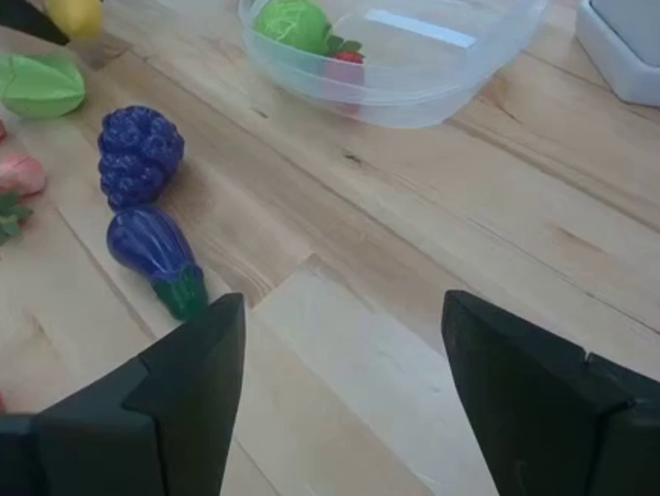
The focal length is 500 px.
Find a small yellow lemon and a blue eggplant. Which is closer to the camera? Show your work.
Small yellow lemon: at (72, 2), depth ≈ 35.9 cm
Blue eggplant: at (149, 250), depth ≈ 24.8 cm
Comparison: 24.8 < 35.9
Closer to the camera: blue eggplant
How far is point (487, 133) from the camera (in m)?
0.281
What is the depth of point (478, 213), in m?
0.252
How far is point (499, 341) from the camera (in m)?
0.080
